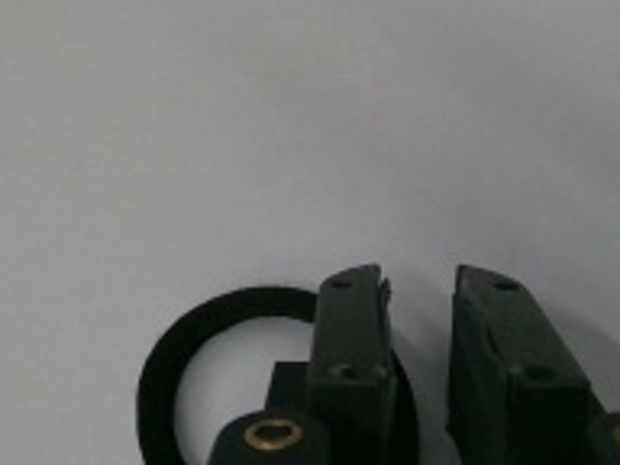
Q: Please tell me the depth of point x=608, y=295 as seen from the camera. Roughly is fine. Write numbers in words.
A: Eleven centimetres.
Q: At what distance from the camera does point x=124, y=337 appear? Roughly is fine. Write numbers in words.
A: Thirteen centimetres.
Q: If I'm looking through this camera, how far away is point x=450, y=240? Roughly is fine. Write numbers in words.
A: Twelve centimetres.
Q: Between point x=114, y=46 and point x=608, y=295, how far is it? Roughly is fine. Write numbers in words.
A: Eleven centimetres.
Q: So which is further, point x=411, y=411 or point x=114, y=46?
A: Point x=114, y=46.
Q: Compute the depth of point x=382, y=276 in camera coordinates. Roughly is fine. Write numbers in words.
A: Twelve centimetres.
Q: Along the viewing direction, how far away is point x=395, y=169? Roughly is fine. Write numbers in words.
A: Thirteen centimetres.
